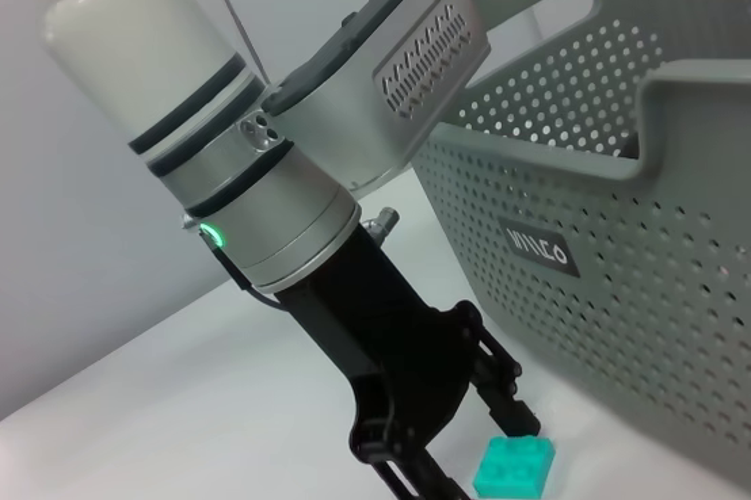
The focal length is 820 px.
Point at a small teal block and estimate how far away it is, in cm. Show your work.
Position in the image: (514, 469)
Endpoints: (481, 466), (550, 469)
Size in pixels = sqrt((550 - 481)**2 + (469 - 466)**2) = 69 px
True size ~ 3.2 cm
Distance = focal length * true size / size in pixels = 820 * 3.2 / 69 = 38.0 cm
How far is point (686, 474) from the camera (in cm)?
34.8
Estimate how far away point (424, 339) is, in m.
0.348
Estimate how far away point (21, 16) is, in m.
0.675
